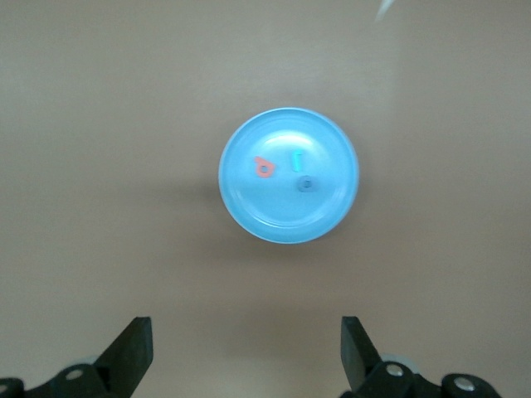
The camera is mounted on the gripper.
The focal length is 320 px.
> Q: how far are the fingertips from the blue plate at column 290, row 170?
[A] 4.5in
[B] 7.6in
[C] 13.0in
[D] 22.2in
C
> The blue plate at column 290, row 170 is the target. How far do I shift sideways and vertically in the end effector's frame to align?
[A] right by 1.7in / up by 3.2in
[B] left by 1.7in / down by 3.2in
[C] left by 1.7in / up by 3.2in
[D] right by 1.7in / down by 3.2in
A
